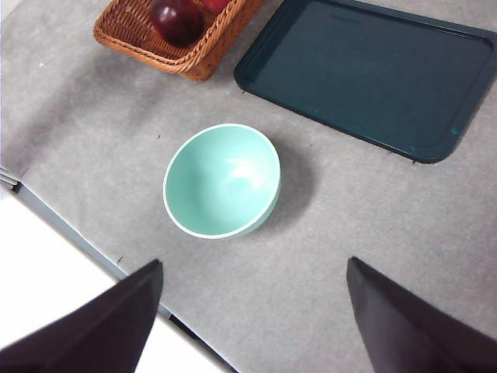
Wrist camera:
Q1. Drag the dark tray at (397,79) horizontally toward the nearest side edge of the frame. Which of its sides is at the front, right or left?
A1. right

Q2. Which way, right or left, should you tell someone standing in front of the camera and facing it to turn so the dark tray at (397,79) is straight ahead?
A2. left

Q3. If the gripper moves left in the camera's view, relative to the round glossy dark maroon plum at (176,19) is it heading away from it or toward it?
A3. toward it

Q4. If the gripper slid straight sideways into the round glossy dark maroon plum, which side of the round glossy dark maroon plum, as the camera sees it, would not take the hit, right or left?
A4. left

